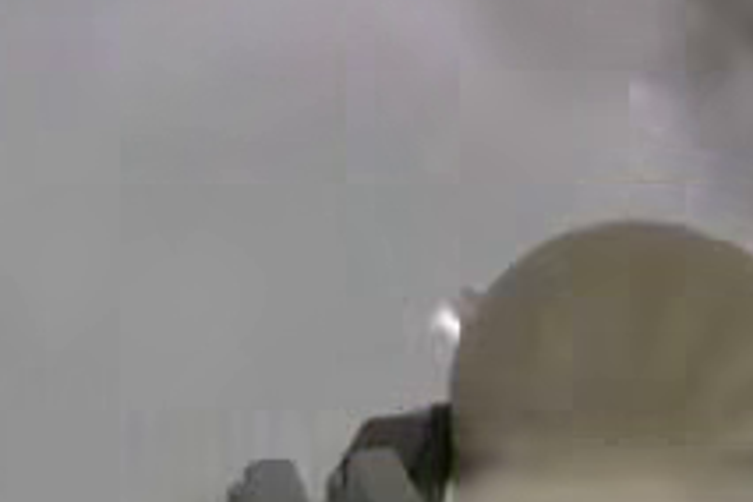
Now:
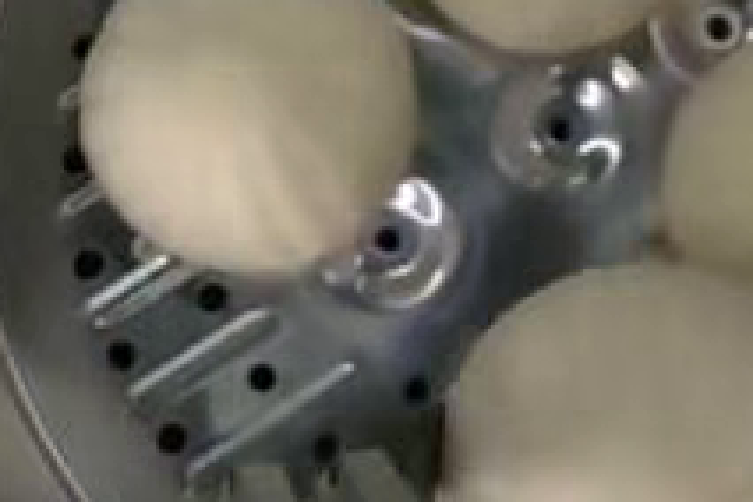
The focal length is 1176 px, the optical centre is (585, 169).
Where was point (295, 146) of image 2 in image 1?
out of view
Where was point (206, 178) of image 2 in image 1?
out of view
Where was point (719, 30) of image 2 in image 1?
out of view
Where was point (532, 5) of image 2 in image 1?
out of view
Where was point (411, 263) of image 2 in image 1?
out of view
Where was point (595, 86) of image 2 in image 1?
out of view
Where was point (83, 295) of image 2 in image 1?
out of view
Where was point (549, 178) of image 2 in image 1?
out of view
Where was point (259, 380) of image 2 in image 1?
out of view
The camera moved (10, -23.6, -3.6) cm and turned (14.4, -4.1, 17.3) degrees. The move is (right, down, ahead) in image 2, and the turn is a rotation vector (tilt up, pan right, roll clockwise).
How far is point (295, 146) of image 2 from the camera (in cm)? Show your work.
Same point in image 1: out of view, so can't triangulate
Depth by eye ≈ 25.1 cm
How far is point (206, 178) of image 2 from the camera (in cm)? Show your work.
Same point in image 1: out of view, so can't triangulate
Depth by eye ≈ 24.9 cm
